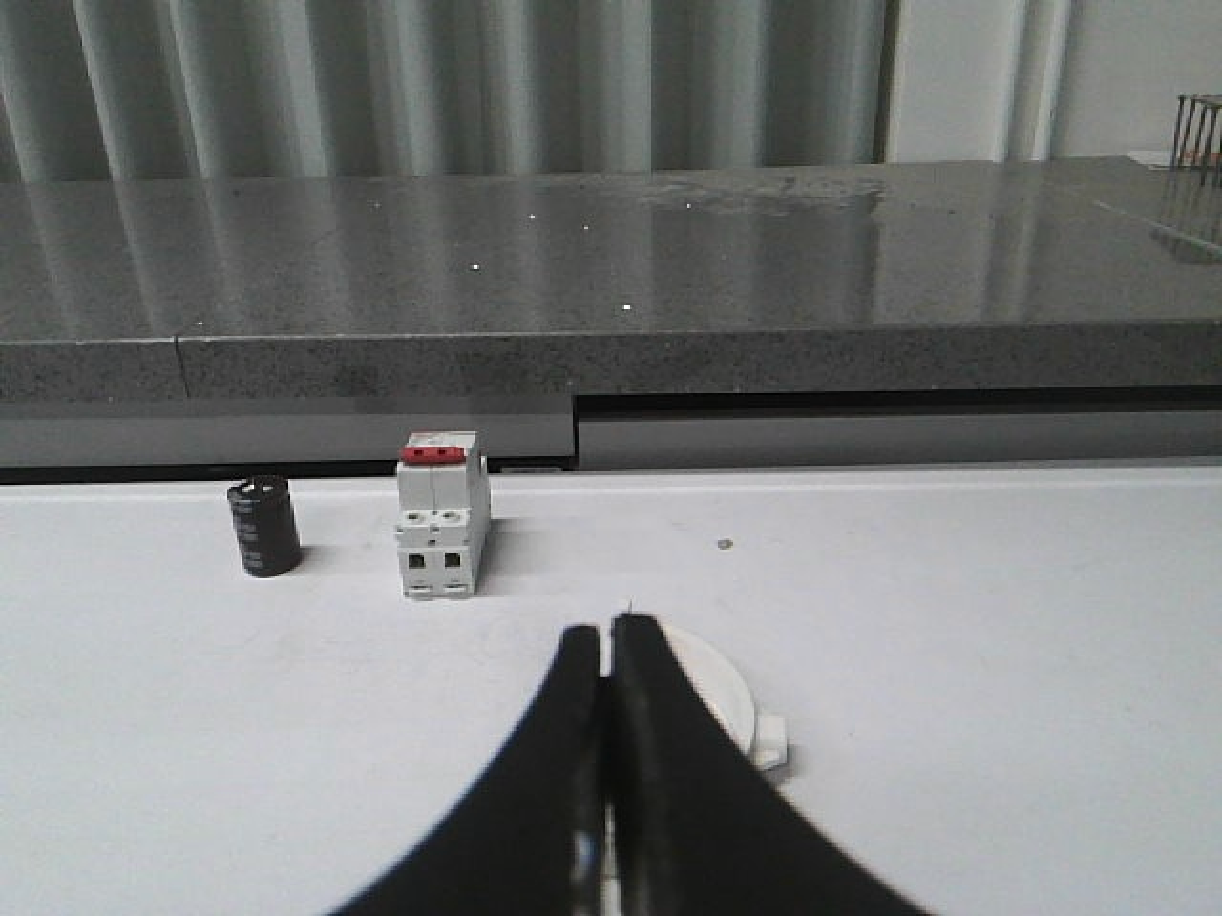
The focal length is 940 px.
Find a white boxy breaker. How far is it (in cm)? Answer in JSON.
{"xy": [443, 468], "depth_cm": 46.0}
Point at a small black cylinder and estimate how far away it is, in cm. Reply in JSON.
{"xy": [260, 506], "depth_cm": 48.2}
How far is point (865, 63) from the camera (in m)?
0.996
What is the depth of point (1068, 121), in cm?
103.5
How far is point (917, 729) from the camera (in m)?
0.381
